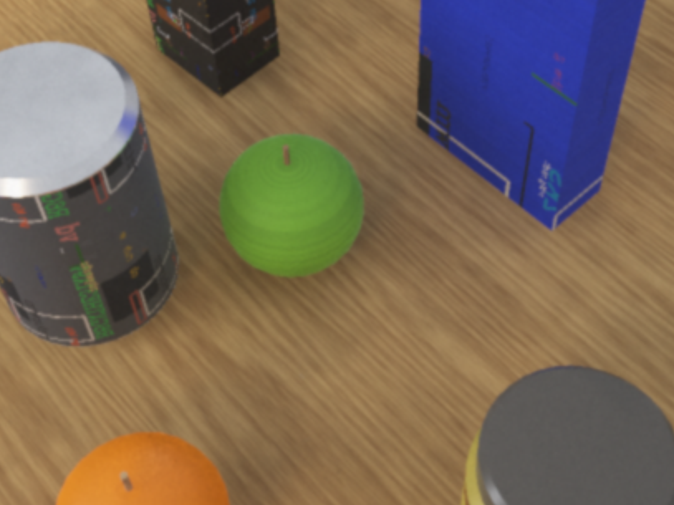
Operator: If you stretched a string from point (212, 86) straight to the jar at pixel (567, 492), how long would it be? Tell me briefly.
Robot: 12.1 inches or so.
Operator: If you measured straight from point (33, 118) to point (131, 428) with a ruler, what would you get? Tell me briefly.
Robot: Close to 5.1 inches.
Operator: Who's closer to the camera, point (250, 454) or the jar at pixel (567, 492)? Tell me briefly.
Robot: The jar at pixel (567, 492) is nearer the lens.
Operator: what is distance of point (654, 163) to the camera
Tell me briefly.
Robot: Point (654, 163) sits about 20.5 inches away.
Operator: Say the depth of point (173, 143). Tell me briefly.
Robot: Roughly 21.2 inches.
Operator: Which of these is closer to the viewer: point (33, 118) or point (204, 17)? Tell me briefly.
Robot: That would be point (33, 118).
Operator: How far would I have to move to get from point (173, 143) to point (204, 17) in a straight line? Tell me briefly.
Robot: They're about 2.5 inches apart.
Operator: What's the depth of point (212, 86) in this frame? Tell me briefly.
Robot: Somewhere near 21.7 inches.
